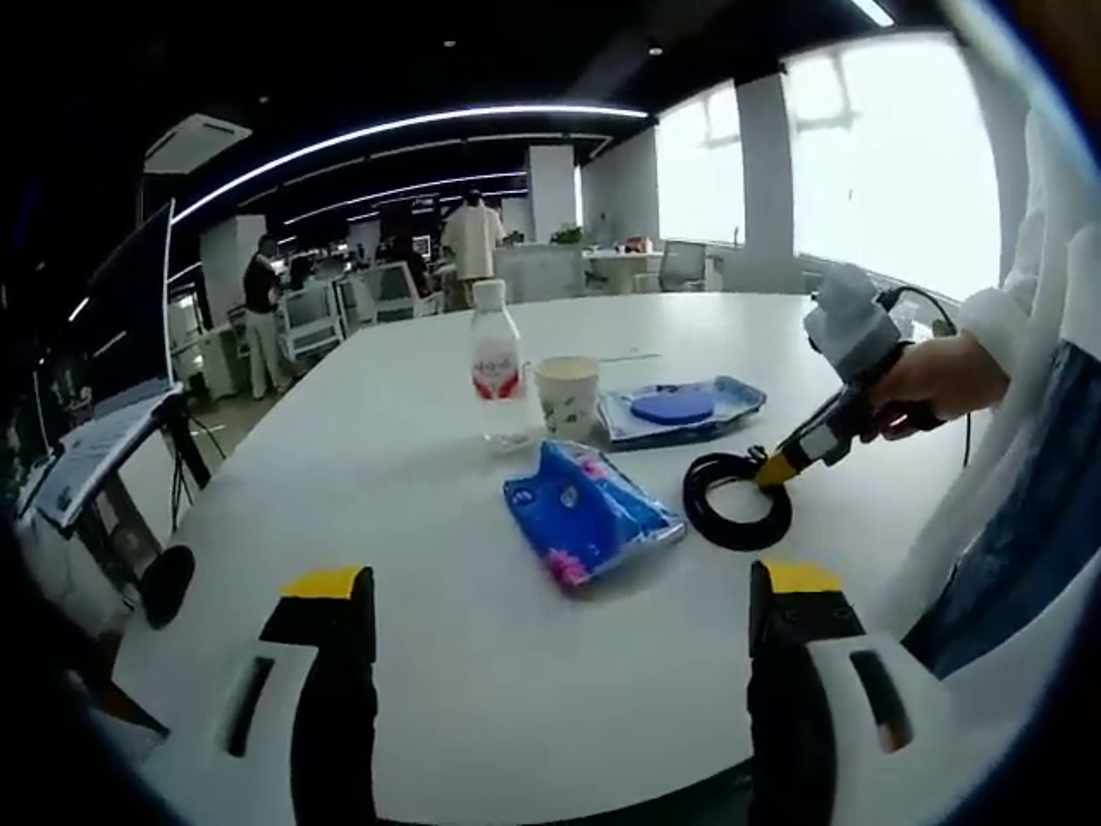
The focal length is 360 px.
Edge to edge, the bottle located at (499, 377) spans 4.8cm.
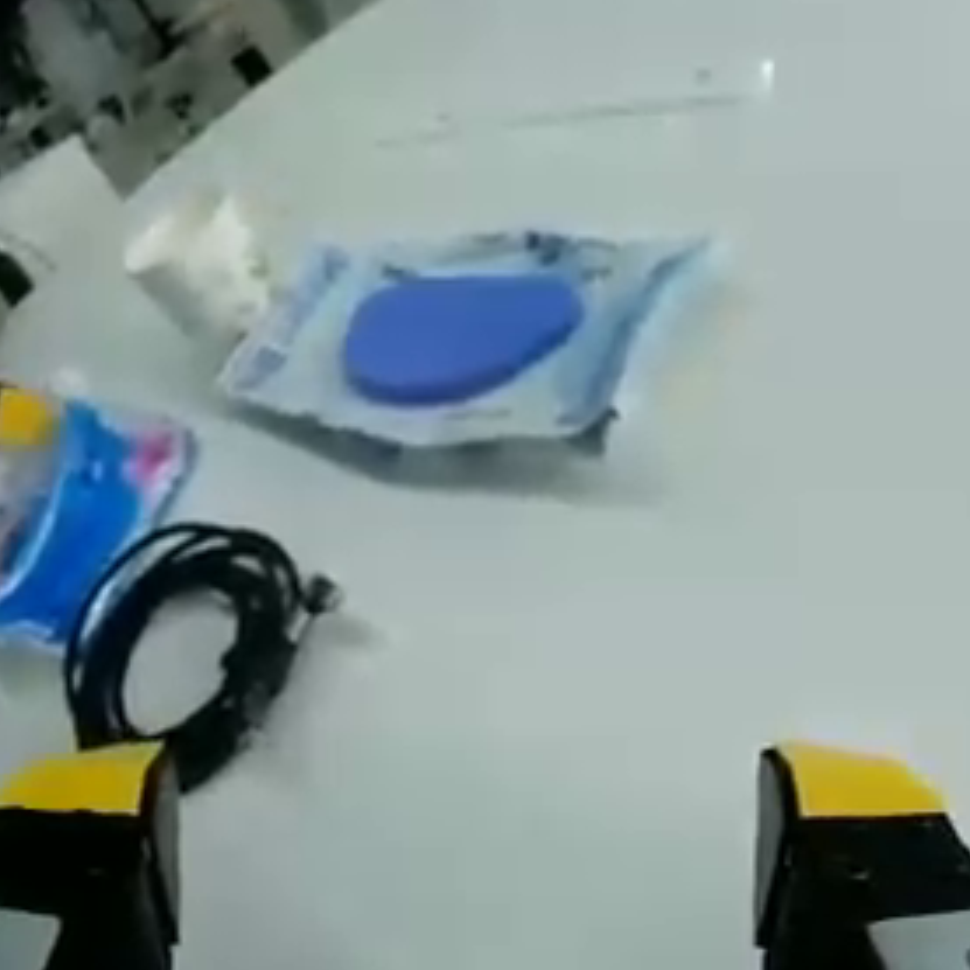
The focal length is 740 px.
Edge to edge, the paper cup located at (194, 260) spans 5.4cm.
